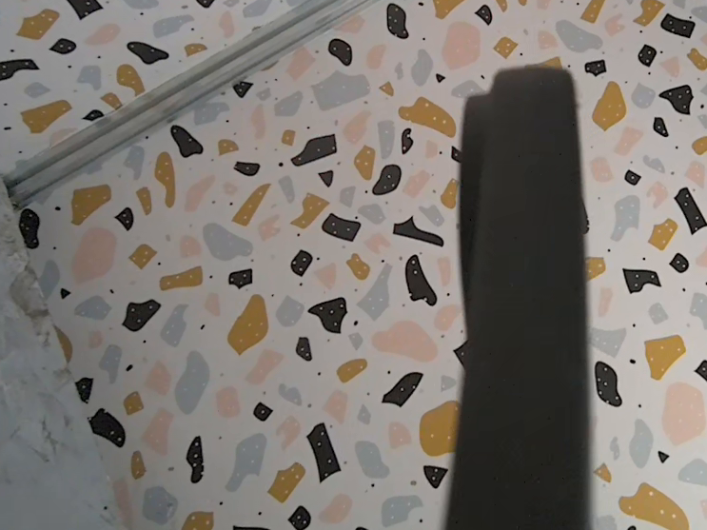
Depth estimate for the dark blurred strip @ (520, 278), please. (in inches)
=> 2.5 inches
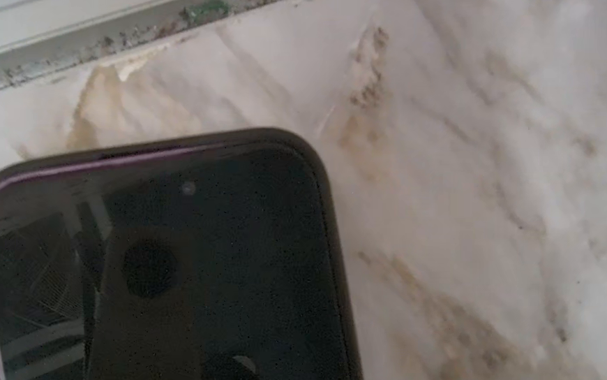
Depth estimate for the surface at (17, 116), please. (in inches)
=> 3.8 inches
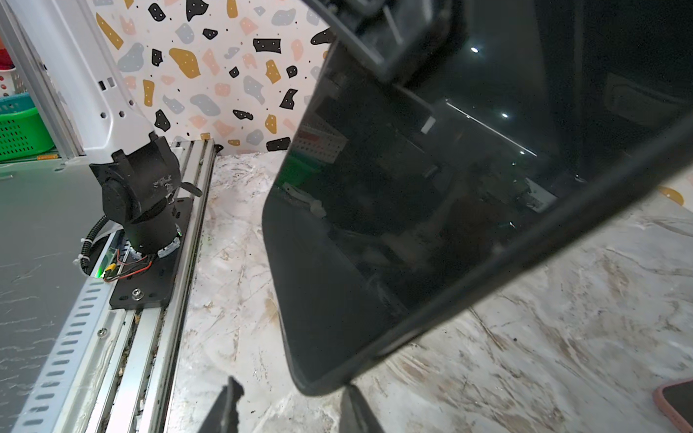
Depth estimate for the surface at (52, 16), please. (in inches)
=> 9.9 inches
